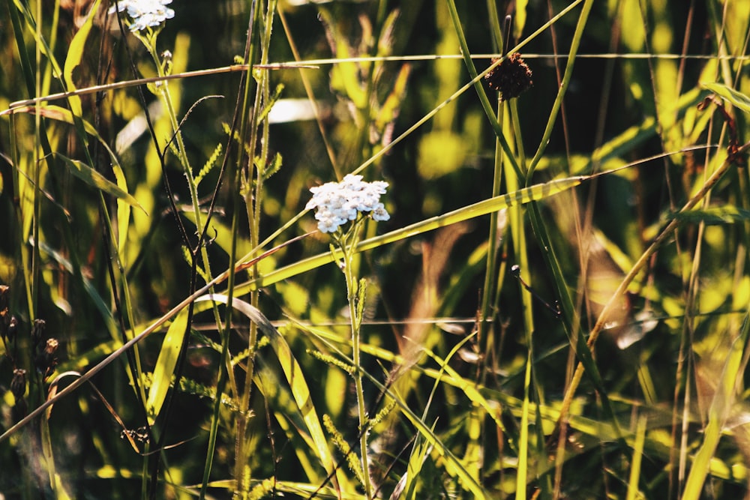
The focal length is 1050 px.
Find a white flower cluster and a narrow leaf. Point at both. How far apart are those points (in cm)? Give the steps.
White flower cluster: at (346, 202), depth ≈ 49.7 cm
Narrow leaf: at (166, 365), depth ≈ 51.5 cm
Offset in the image plane ≈ 11.9 cm
Depth offset = 51.5 - 49.7 = 1.8 cm
Distance = √(offset in the image plane² + depth offset²) = √(11.9² + 1.8²) = 12.0 cm
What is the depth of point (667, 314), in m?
0.65
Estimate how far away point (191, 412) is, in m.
0.67
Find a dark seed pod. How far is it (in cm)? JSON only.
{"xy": [510, 77], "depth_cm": 51.2}
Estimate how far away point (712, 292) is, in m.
0.67
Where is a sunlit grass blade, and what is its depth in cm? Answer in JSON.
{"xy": [289, 375], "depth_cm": 49.3}
